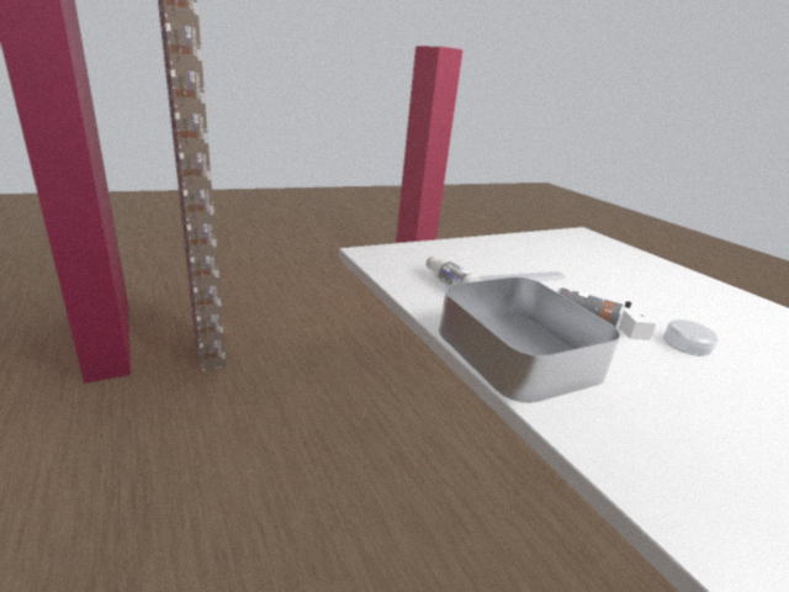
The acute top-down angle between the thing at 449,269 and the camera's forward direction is 36 degrees.
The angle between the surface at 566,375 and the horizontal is 90 degrees.
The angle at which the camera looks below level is 26 degrees.
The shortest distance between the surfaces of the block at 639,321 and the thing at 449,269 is 27.0 cm.
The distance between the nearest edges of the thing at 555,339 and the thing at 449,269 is 7.8 cm.
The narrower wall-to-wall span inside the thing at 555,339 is 20.7 cm.
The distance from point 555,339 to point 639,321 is 16.8 cm.
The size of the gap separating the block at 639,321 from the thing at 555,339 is 14.1 cm.
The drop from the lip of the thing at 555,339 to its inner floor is 8.0 cm.
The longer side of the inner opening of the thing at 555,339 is 24.0 cm.
